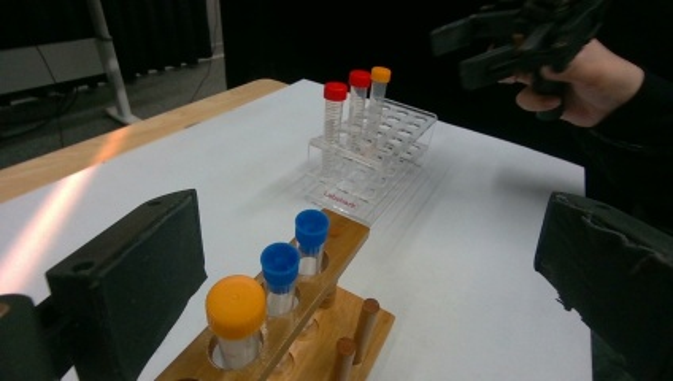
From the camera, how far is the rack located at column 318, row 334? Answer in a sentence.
The rack located at column 318, row 334 sits 23.4 centimeters from the camera.
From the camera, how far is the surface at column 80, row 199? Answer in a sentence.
The surface at column 80, row 199 sits 33.8 centimeters from the camera.
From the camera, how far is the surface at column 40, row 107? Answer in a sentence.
The surface at column 40, row 107 sits 174.9 centimeters from the camera.
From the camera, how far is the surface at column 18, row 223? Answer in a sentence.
The surface at column 18, row 223 sits 30.5 centimeters from the camera.
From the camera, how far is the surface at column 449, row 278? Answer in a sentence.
The surface at column 449, row 278 sits 30.5 centimeters from the camera.
